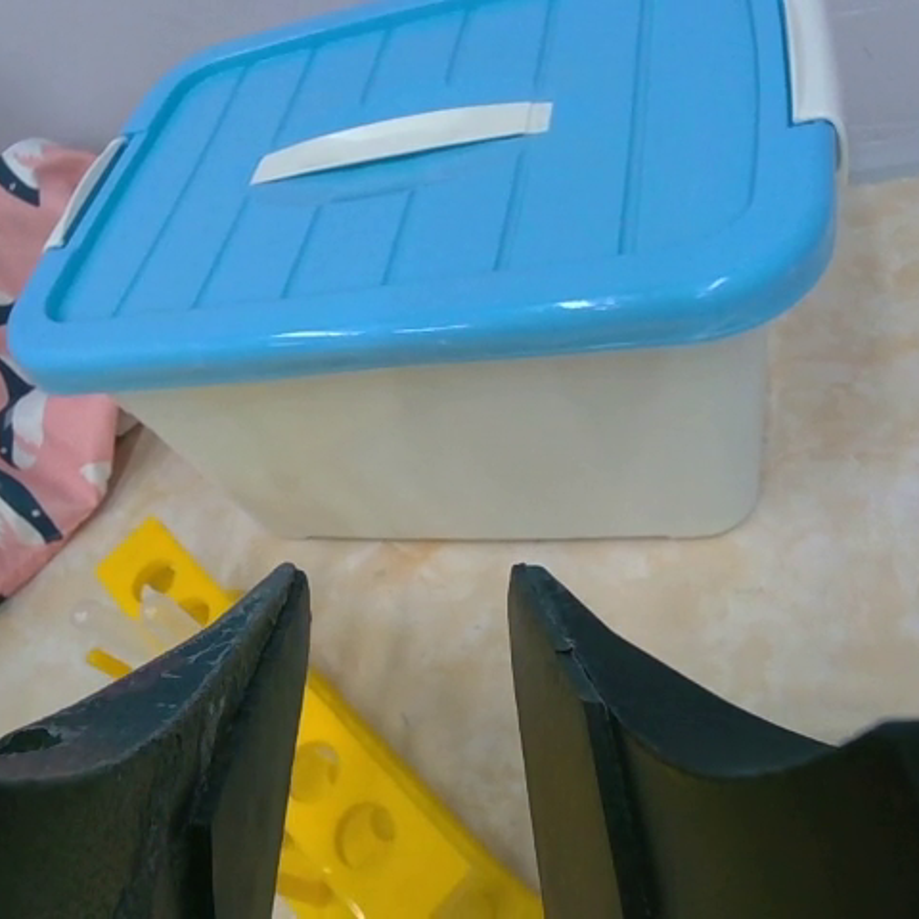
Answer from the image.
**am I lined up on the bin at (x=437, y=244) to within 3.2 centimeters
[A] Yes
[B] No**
[B] No

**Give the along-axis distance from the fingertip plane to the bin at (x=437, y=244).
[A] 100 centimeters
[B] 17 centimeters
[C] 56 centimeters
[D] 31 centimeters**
[B] 17 centimeters

